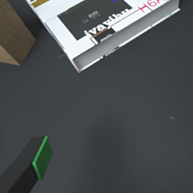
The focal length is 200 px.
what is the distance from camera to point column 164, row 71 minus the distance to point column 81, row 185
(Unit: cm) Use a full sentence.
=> Behind point column 81, row 185, at a greater camera distance, sits point column 164, row 71, by 2.8 centimeters.
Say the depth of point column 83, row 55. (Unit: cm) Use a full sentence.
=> Along the camera's viewing axis, point column 83, row 55 is 20.8 centimeters out.
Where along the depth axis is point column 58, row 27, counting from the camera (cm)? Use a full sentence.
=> From where the picture was taken, point column 58, row 27 is about 22.5 centimeters away.
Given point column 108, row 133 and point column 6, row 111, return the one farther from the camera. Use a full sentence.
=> Looking at point column 108, row 133 and point column 6, row 111, the one further back is point column 6, row 111.
